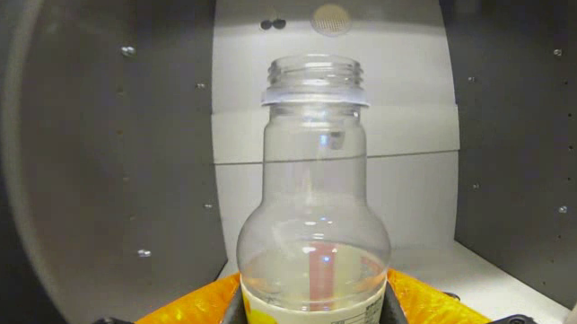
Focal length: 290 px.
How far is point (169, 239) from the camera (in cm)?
21.5
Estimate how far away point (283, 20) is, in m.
0.350
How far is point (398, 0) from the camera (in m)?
0.356
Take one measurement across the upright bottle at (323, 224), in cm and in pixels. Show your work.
Real size: about 5.3 cm
Opposite edges: (243, 224), (383, 224)
Size in pixels = 383 - 243 = 140 px
